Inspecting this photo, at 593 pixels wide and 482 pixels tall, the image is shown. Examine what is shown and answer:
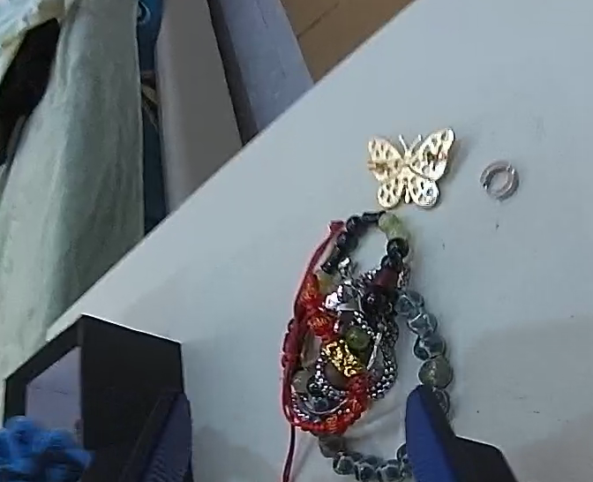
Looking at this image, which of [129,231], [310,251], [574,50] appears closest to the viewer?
[574,50]

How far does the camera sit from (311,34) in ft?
3.575

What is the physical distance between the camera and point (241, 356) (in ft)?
0.801

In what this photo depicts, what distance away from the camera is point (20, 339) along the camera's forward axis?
1.488ft

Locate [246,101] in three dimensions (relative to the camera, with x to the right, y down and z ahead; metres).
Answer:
(-0.109, -0.308, 1.164)

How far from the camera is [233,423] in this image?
23.3 cm

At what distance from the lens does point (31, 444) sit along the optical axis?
0.493ft

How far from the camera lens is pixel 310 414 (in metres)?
0.186

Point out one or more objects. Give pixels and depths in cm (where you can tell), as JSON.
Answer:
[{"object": "small silver ring", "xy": [501, 178]}, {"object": "gold butterfly", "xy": [410, 167], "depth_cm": 20.7}]

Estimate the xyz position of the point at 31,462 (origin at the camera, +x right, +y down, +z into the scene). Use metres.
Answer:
(-0.084, 0.069, 0.148)

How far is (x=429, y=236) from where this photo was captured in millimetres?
196

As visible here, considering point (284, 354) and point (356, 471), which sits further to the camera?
point (284, 354)

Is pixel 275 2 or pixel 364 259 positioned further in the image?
pixel 275 2

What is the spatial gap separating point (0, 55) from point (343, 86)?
685mm

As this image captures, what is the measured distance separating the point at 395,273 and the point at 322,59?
0.921m

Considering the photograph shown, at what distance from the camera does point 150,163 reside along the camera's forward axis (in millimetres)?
723

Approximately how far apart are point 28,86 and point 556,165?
75.7 cm

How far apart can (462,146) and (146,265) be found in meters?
0.209
